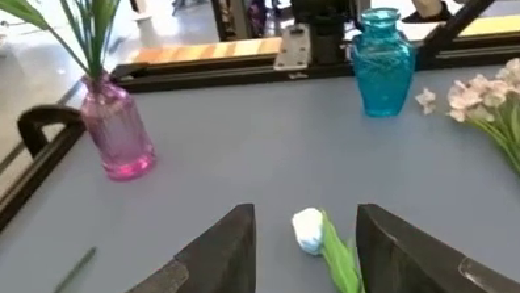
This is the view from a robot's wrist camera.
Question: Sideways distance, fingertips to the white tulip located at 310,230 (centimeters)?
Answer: About 2.7 cm right.

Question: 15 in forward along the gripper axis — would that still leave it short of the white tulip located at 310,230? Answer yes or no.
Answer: No.

